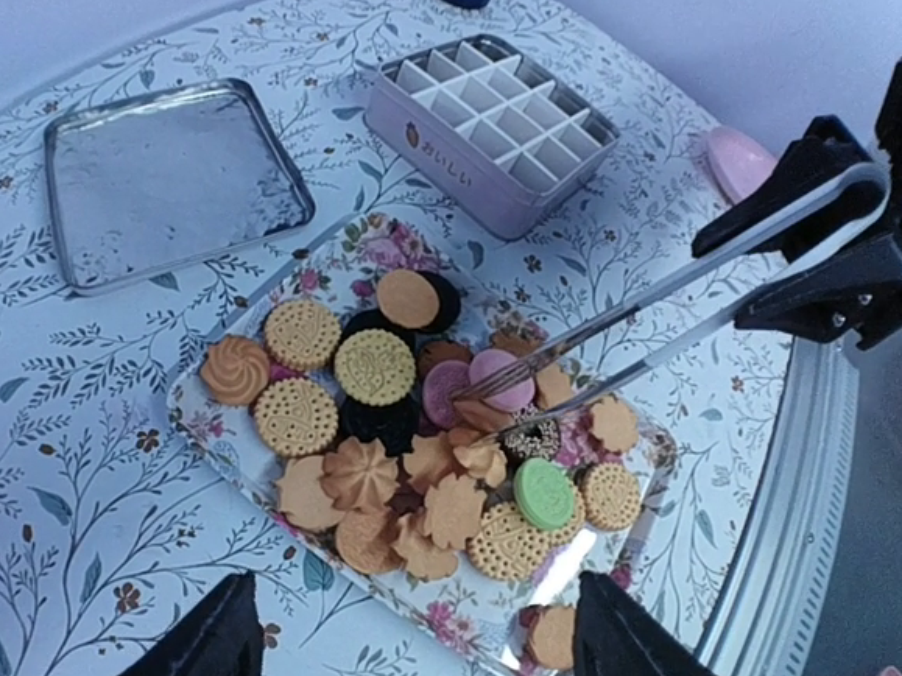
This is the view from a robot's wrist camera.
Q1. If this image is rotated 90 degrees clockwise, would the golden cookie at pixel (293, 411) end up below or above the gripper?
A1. above

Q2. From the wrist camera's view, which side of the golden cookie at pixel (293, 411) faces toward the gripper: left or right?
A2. right

